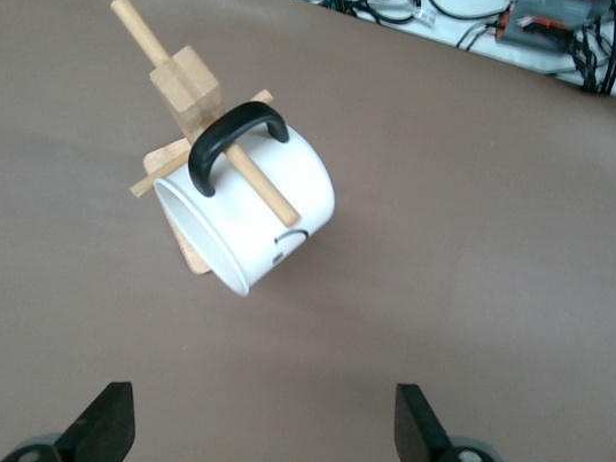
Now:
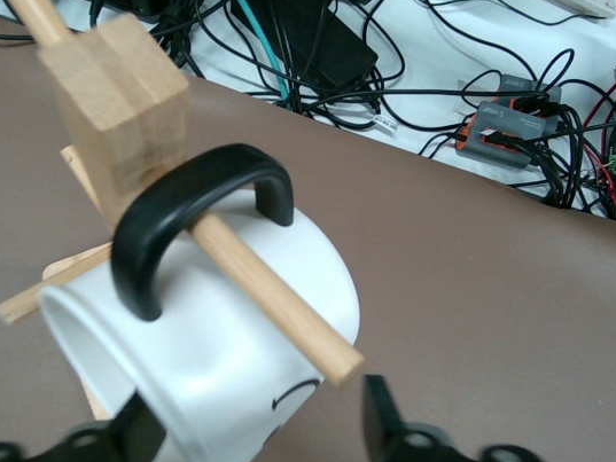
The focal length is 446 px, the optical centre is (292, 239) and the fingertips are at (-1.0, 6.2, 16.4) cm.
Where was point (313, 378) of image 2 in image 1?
[302, 230]
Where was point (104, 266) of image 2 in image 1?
[185, 167]
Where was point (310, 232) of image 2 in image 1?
[300, 144]
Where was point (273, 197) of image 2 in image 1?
[274, 128]
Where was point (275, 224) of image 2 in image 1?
[278, 141]
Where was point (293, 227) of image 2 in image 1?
[289, 143]
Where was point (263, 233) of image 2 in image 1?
[268, 149]
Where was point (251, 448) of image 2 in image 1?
[265, 263]
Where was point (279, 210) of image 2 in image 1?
[279, 134]
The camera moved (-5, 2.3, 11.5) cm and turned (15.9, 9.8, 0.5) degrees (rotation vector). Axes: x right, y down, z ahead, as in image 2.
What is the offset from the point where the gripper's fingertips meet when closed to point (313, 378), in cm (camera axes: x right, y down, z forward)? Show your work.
In image 1: (302, 230)
Lens distortion: small
Corrected for the turn = (302, 230) rotated by (-15.9, -9.8, -0.5) degrees = (224, 358)
Disparity in x = 224 - 313 = -89 px
Pixels from centre = 224 - 292 = -68 px
Depth = (focal length · move right - pixels from centre · move ahead) / disparity = (446 · (-5) - (-68) · 11.5) / (-89) = (-2230 - (-782)) / (-89) = -1448 / (-89) = 16.3 cm
Right of the camera = (x - centre x) · depth / focal length = (313 - 292) · 16.3 / 446 = 0.8 cm
Down from the camera = (y - centre y) · depth / focal length = (378 - 239) · 16.3 / 446 = 5.1 cm
Offset = (right, down, depth) - fingertips = (0.8, 5.1, 16.3) - (-1.0, 6.2, 16.4) = (1.8, -1.1, -0.1) cm
Between the fingers? maybe
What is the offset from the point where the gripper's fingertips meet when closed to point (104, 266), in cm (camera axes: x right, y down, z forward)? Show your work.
In image 1: (185, 167)
Lens distortion: small
Corrected for the turn = (185, 167) rotated by (-15.9, -9.8, -0.5) degrees = (100, 293)
Disparity in y = 293 - 266 = 27 px
Pixels from centre = 293 - 239 = 54 px
Depth = (focal length · move down - pixels from centre · move ahead) / disparity = (446 · 2.3 - 54 · 11.5) / 27 = (1025.8 - 621) / 27 = 404.8 / 27 = 15.0 cm
Right of the camera = (x - centre x) · depth / focal length = (104 - 292) · 15.0 / 446 = -6.3 cm
Down from the camera = (y - centre y) · depth / focal length = (266 - 239) · 15.0 / 446 = 0.9 cm
Offset = (right, down, depth) - fingertips = (-6.3, 0.9, 15.0) - (-1.0, 6.2, 16.4) = (-5.3, -5.3, -1.4) cm
Between the fingers? no
